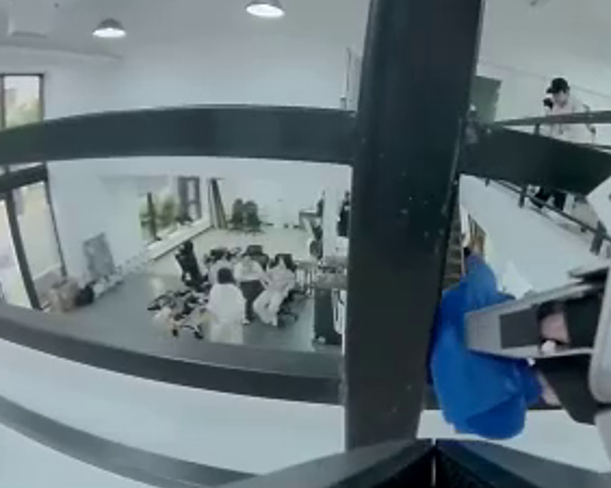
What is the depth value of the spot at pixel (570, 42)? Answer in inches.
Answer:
Maybe 162.9 inches.
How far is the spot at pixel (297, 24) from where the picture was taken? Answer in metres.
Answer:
It's roughly 5.661 metres from the lens.
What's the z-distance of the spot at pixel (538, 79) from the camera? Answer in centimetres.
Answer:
465.6 centimetres, roughly.
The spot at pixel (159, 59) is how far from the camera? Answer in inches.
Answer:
Looks like 257.0 inches.
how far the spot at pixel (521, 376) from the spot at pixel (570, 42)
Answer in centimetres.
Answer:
~706.5 centimetres
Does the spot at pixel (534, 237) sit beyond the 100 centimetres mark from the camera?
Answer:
Yes
